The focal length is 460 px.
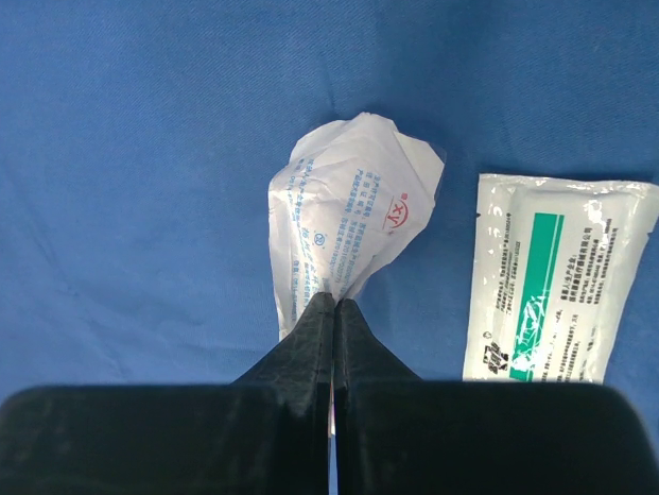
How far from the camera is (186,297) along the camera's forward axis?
216mm

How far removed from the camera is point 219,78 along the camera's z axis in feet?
0.487

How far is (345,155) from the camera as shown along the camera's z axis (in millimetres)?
125

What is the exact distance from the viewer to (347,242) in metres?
0.129

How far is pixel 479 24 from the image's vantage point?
11.4cm

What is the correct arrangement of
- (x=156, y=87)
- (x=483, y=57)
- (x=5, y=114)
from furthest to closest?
(x=5, y=114)
(x=156, y=87)
(x=483, y=57)

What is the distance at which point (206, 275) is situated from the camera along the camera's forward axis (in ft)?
0.665

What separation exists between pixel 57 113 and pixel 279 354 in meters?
0.149

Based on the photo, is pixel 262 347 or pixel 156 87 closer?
pixel 156 87

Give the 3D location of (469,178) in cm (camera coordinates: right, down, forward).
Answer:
(4.2, -2.0, 13.6)

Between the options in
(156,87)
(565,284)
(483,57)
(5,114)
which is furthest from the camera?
(5,114)

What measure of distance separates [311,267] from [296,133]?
4.6cm

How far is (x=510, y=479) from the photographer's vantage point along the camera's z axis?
0.097 ft

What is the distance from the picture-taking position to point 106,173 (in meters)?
0.191

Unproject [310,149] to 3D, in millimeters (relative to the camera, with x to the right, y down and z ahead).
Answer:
(-5, -28, 132)

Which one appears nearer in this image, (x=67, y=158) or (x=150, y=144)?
(x=150, y=144)

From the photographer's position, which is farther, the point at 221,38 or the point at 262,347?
the point at 262,347

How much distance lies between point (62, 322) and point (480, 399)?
0.291 meters

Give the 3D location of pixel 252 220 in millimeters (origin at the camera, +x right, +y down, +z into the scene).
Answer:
(-29, -10, 176)

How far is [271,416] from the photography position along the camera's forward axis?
3.8 cm

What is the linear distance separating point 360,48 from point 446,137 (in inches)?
1.37
